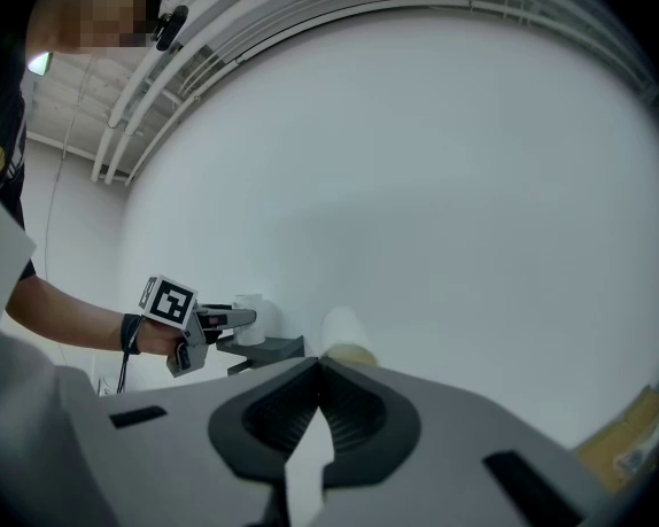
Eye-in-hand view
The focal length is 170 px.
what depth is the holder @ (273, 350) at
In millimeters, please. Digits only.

259

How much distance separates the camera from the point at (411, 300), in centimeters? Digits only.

28.6

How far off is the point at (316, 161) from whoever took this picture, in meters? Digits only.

0.378

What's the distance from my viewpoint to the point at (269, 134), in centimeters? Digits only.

44.6

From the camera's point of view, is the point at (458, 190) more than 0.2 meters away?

Yep.

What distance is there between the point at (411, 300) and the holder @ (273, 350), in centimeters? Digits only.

25.2

